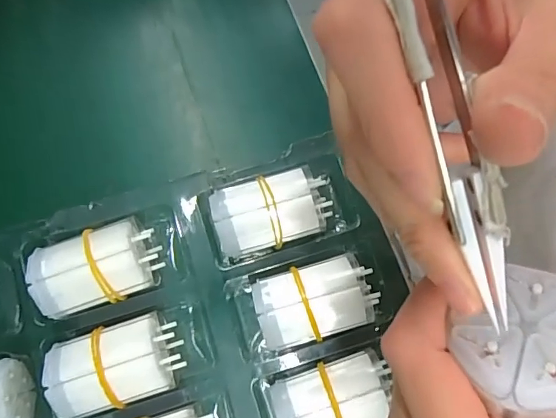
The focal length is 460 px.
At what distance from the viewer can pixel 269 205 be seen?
0.251 metres

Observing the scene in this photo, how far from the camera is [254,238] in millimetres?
252

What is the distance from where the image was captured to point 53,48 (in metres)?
0.313

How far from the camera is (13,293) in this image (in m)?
0.268

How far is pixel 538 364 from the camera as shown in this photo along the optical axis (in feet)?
0.369

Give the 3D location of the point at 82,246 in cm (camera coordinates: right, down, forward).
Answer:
(-10.3, 2.0, 24.4)

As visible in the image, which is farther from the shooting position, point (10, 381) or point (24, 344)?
point (24, 344)

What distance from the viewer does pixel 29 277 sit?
0.238 m

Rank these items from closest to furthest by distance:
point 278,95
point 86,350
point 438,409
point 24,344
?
1. point 438,409
2. point 86,350
3. point 24,344
4. point 278,95

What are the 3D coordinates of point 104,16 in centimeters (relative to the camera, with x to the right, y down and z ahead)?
(-11.9, -13.1, 31.6)

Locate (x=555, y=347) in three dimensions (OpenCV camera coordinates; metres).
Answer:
(0.068, 0.034, 0.114)

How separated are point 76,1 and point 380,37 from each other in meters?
0.292

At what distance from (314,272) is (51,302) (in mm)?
137

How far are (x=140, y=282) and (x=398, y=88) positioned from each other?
0.191 metres

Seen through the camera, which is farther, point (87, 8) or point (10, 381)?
point (87, 8)

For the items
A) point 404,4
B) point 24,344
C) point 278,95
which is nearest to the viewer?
point 404,4

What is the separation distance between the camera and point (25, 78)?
0.310m

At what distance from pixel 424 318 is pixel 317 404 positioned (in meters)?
0.126

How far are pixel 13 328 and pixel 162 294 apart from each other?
8.4 cm

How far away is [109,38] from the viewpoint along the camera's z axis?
1.018 feet

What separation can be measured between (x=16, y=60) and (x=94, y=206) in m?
0.134

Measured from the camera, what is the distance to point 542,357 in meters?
0.113

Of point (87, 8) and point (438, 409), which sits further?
point (87, 8)
